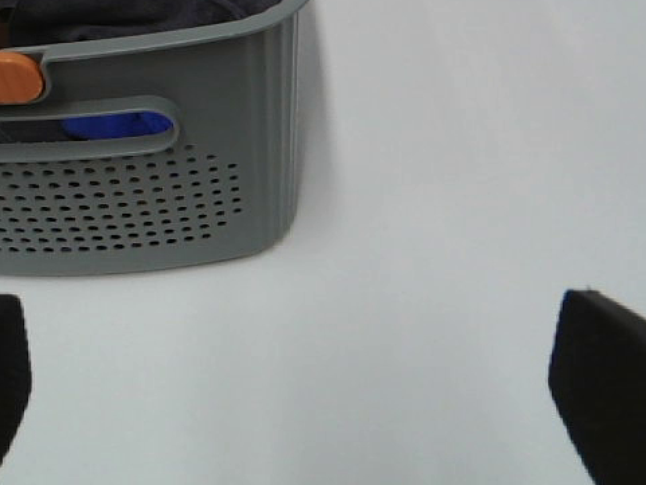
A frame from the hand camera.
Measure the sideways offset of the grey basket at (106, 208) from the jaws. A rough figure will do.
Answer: 4 inches to the left
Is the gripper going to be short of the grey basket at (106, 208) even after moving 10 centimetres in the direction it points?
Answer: yes
